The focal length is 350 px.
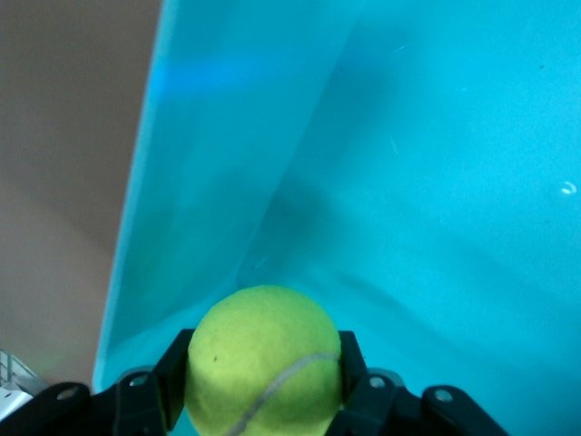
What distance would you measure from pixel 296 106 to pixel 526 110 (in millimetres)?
93

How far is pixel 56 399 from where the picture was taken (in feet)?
0.335

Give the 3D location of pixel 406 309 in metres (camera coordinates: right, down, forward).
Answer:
(0.062, 0.049, 0.192)

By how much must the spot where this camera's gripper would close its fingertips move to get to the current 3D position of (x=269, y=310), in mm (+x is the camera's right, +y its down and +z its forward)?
(2, -27, -35)

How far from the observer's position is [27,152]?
0.278 m

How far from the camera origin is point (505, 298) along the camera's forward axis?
168 mm

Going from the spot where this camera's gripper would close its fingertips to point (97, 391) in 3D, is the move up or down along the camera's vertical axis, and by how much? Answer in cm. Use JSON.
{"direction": "down", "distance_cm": 2.3}

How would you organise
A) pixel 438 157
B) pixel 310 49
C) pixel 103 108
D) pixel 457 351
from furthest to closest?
pixel 103 108, pixel 457 351, pixel 438 157, pixel 310 49

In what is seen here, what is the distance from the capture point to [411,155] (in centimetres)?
16.2

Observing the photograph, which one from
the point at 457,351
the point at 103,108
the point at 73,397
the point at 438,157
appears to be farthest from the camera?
the point at 103,108

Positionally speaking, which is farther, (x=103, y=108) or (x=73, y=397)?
(x=103, y=108)

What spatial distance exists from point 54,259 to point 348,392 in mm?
311

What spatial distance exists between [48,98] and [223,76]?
21.2 cm

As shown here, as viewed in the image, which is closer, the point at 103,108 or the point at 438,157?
the point at 438,157

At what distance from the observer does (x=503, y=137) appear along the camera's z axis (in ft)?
0.474

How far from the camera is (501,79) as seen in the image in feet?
0.451

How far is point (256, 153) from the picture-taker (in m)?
0.152

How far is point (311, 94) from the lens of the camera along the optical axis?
161 mm

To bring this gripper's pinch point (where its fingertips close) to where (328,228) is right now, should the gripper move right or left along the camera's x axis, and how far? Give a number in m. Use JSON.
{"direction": "right", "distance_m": 0.030}

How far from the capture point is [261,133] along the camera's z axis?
145 millimetres

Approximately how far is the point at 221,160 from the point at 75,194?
0.660ft

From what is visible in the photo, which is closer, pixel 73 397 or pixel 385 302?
pixel 73 397

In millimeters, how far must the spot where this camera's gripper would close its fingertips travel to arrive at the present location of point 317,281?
57

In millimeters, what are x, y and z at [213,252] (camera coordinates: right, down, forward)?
(-40, 17, 180)

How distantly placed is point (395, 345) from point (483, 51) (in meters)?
0.155

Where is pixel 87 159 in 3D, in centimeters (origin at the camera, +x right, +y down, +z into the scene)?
(-14.9, -4.4, 25.3)

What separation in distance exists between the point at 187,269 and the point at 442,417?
11.8 centimetres
